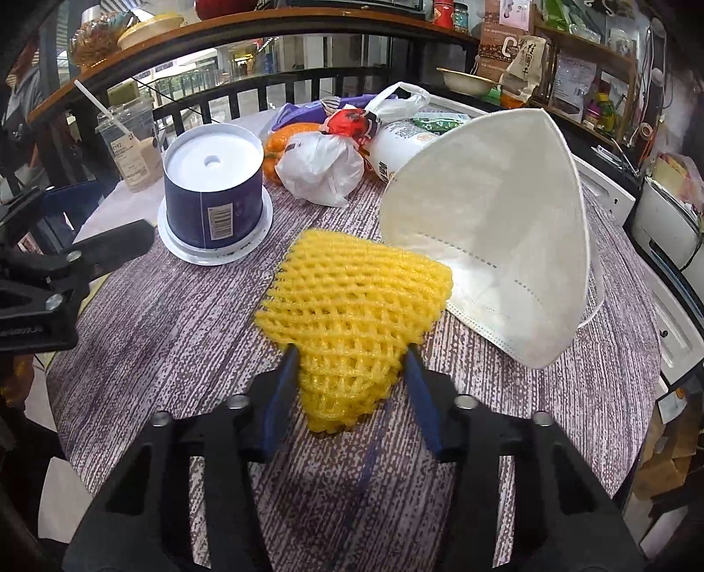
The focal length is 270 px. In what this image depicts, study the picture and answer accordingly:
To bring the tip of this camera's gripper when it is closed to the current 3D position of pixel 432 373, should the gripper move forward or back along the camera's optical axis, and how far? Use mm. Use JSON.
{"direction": "back", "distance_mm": 35}

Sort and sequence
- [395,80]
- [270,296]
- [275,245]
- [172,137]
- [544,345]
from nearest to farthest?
[544,345]
[270,296]
[275,245]
[172,137]
[395,80]

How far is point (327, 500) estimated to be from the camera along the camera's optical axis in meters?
0.09

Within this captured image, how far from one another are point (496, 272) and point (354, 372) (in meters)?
0.11

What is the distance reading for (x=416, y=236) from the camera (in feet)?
0.51

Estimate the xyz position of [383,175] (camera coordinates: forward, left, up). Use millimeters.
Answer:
(215, -26, 93)

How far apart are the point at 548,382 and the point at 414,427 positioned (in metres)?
0.08

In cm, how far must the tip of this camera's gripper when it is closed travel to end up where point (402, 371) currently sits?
2.7

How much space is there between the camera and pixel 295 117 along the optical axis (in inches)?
8.97

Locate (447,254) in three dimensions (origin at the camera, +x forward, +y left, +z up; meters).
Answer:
(0.162, -0.059, 0.020)

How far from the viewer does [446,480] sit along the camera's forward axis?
8.9 centimetres

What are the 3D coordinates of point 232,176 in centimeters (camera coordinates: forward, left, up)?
(13.3, 6.8, 6.2)

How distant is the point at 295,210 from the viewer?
0.22 meters

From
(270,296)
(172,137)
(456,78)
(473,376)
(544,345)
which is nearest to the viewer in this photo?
(544,345)

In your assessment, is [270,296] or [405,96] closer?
[270,296]

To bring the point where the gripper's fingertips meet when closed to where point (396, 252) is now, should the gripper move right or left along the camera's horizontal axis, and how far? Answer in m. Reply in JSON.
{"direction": "right", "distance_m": 0.021}

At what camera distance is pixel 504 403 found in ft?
0.36

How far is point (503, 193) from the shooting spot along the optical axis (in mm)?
119

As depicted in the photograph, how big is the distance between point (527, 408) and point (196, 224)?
212 millimetres

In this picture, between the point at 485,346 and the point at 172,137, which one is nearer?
the point at 485,346

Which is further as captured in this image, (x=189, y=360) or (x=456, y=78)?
(x=456, y=78)

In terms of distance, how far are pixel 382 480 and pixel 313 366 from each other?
5.8 cm

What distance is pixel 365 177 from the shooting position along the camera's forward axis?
0.836 feet

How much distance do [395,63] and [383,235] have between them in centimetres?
148.9

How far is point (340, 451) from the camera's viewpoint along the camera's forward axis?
100 millimetres

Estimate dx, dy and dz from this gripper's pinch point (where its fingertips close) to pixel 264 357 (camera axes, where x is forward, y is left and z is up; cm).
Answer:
(0.1, 4.6, 0.0)

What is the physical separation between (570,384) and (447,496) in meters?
0.10
